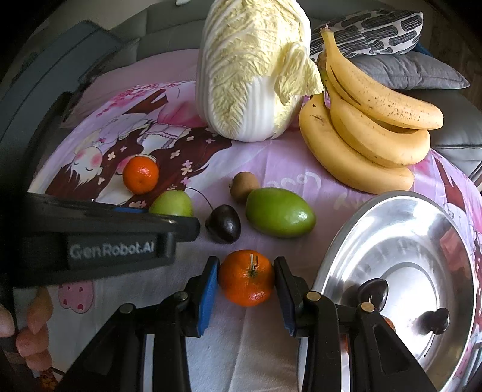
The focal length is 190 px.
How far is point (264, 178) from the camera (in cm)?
17.6
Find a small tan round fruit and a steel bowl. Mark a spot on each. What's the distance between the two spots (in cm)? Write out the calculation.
Small tan round fruit: pixel (245, 181), depth: about 15.4 cm
Steel bowl: pixel (400, 238), depth: about 13.7 cm
Offset across the image: about 16.6 cm
Depth offset = 15.4 - 13.7 = 1.7 cm
Straight-line distance = sqrt(offset across the image^2 + depth offset^2) = sqrt(16.6^2 + 1.7^2) = 16.7 cm
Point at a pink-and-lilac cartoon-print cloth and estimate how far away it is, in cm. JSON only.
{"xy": [246, 350], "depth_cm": 10.4}
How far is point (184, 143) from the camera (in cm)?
21.3
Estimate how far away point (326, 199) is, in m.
0.163
